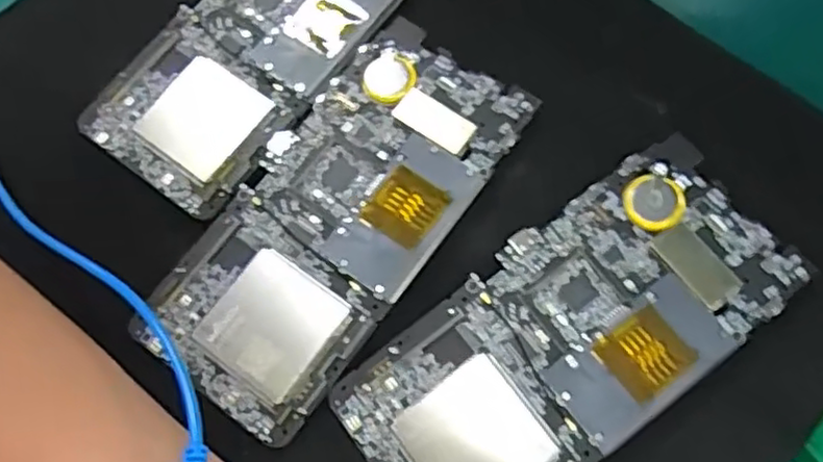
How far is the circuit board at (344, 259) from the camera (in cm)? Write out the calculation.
Edges: (455, 64), (204, 396)
True span ≈ 15.0 cm
Span in the image = √((455 − 204)² + (396 − 64)²) = 416 px
Focal length ≈ 710 px
Depth = focal length × true span / span in the image = 710 × 15.0 / 416 = 25.6 cm
